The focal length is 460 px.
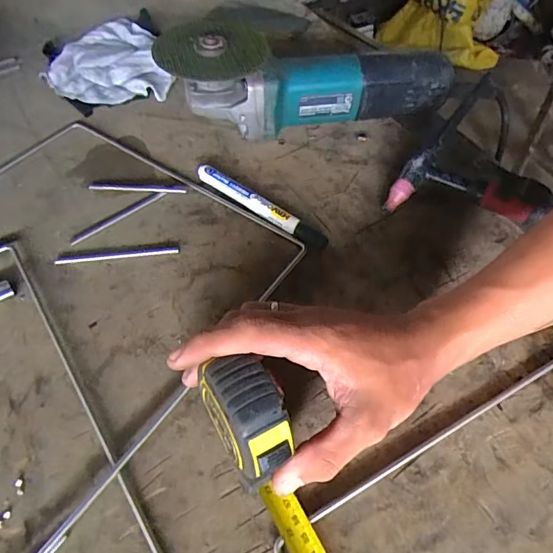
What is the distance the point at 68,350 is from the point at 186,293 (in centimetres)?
9.3

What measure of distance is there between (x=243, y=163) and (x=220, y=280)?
0.142 meters

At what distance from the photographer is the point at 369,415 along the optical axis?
0.255m

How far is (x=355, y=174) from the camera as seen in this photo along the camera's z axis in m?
0.444

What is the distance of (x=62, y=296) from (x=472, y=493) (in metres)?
0.317

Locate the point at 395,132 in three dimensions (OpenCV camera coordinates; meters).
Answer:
(0.126, -0.152, 0.484)

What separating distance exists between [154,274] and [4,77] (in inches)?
13.96

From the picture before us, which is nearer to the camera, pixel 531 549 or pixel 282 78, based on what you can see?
pixel 531 549

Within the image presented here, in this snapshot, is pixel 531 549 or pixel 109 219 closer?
pixel 531 549

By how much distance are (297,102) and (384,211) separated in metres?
0.138

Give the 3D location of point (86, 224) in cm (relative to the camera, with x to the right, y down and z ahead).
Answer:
(-16.8, -4.6, 40.5)

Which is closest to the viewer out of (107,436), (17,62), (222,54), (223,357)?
(223,357)

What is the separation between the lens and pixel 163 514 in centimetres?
26.7

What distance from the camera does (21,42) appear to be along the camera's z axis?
23.03 inches

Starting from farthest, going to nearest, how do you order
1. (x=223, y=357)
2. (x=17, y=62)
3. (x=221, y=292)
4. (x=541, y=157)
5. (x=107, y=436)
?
(x=541, y=157)
(x=17, y=62)
(x=221, y=292)
(x=107, y=436)
(x=223, y=357)

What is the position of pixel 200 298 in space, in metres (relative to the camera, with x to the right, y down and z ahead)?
(-0.059, 0.017, 0.358)

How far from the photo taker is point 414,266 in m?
0.376

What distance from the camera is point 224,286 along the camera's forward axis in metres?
0.364

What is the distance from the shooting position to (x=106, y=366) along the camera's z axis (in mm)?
324

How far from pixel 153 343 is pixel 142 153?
0.216 metres

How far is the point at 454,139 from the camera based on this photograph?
46.7cm

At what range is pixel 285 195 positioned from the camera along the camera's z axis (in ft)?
1.391

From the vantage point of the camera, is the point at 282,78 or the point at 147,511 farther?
the point at 282,78
